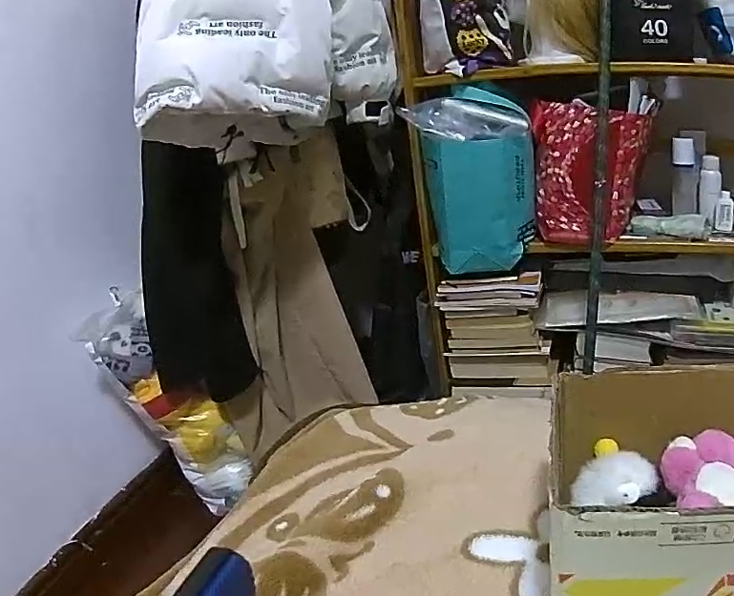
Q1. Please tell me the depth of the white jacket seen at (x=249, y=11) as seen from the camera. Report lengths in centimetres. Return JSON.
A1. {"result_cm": 73}

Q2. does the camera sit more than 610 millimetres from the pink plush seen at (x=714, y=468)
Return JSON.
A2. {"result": false}

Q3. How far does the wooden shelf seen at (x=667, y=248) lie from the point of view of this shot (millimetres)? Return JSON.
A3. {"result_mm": 935}

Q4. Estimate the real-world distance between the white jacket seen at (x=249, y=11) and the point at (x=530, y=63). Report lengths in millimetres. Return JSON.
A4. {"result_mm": 519}

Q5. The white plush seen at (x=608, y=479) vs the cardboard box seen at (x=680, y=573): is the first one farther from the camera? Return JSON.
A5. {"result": true}

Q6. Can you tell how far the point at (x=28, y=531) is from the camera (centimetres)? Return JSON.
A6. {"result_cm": 94}

